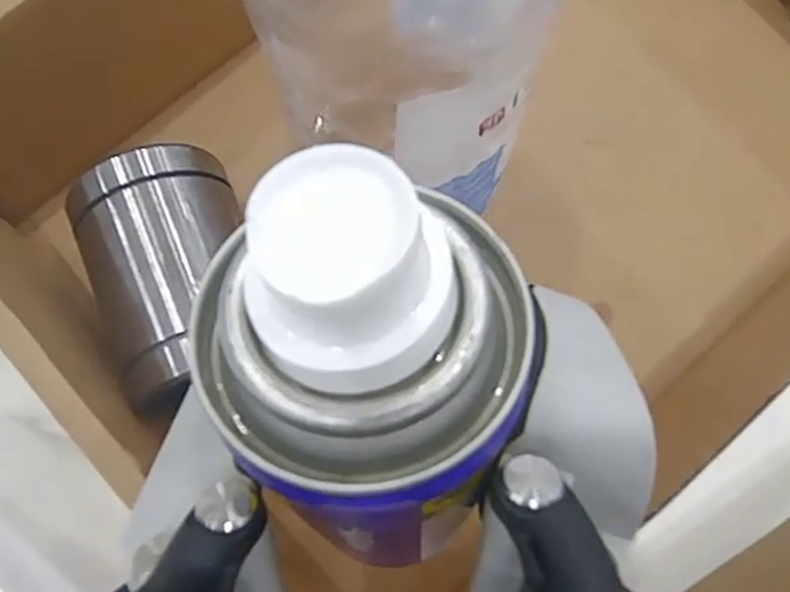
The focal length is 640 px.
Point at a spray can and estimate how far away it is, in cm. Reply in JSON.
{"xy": [359, 376], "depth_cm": 6.9}
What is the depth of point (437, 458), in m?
0.08
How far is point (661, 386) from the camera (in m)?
0.22
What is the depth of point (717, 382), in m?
0.19
